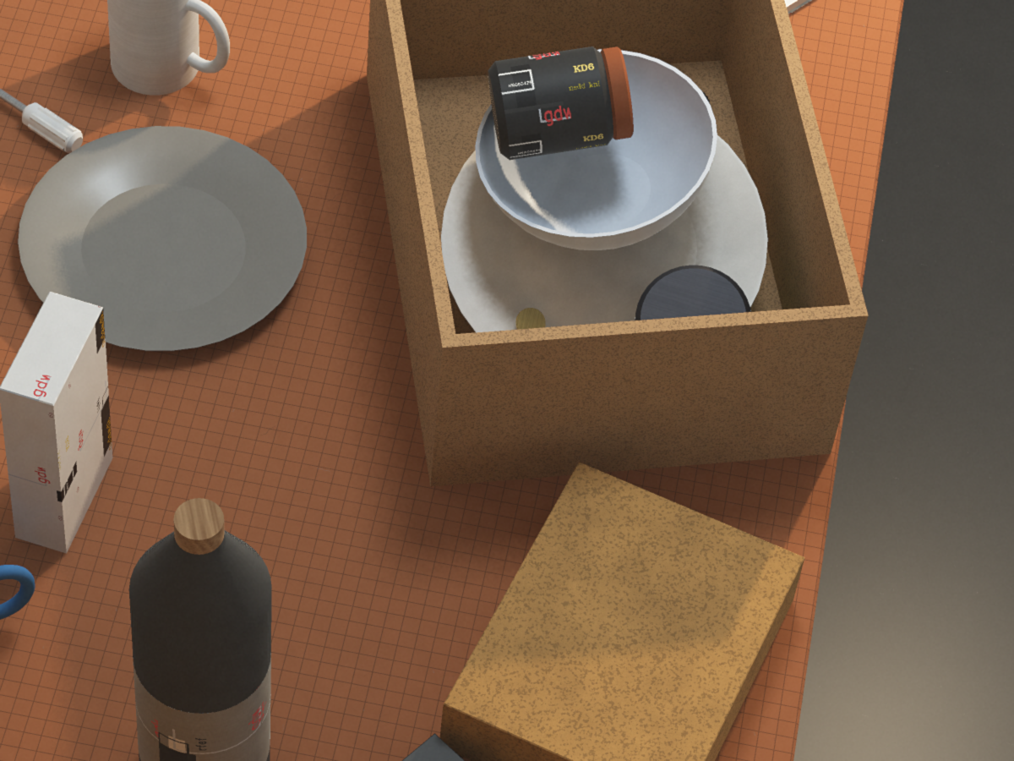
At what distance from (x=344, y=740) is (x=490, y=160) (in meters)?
0.46

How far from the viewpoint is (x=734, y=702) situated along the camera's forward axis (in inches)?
81.84

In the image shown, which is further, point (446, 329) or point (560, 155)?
point (560, 155)

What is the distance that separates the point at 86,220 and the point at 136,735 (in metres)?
0.45

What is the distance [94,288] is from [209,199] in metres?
0.12

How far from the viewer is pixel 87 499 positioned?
2.19 m

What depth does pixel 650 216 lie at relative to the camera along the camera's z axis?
2285mm

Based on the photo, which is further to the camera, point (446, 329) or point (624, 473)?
point (624, 473)

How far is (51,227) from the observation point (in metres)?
2.33

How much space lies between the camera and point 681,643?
2096 millimetres

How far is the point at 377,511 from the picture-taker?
221.3 centimetres

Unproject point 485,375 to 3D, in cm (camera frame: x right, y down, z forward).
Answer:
(-1.5, -0.3, 212.6)

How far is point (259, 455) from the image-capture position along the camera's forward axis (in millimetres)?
2234

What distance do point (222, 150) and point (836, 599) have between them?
110.1cm

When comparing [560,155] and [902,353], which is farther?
[902,353]

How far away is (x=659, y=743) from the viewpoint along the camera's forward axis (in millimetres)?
2048

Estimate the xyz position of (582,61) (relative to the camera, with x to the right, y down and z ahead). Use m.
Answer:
(0.055, -0.233, 2.233)
